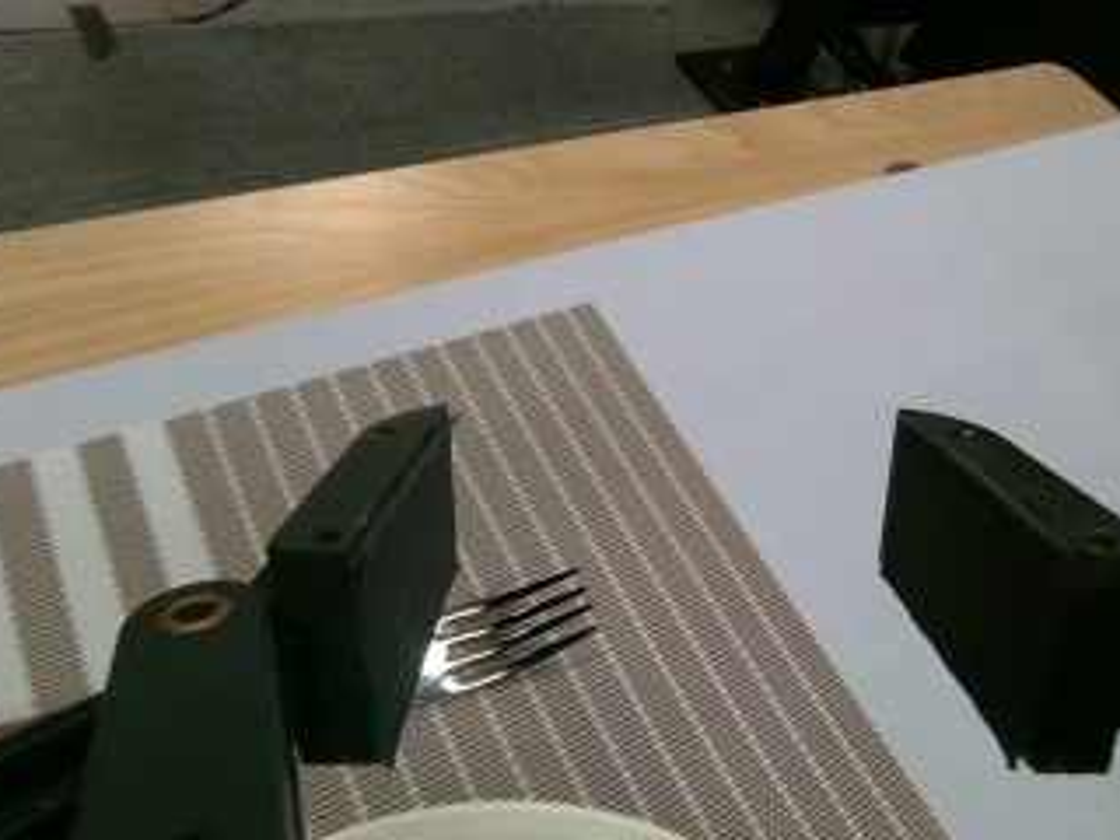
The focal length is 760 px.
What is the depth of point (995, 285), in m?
0.366
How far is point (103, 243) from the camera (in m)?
0.278
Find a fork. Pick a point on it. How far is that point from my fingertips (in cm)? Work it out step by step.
Where the fingertips would meet: at (670, 470), depth ≈ 11.4 cm
Fork: at (498, 635), depth ≈ 21.4 cm
Ahead = object depth - fingertip depth = 21.4 - 11.4 = 10.0 cm
Right of the fingertips ≈ -4.0 cm
Down from the fingertips ≈ 5.3 cm
Distance = √(ahead² + right² + down²) = √(10.0² + (-4.0)² + 5.3²) = 12.0 cm
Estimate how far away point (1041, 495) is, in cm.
7.7
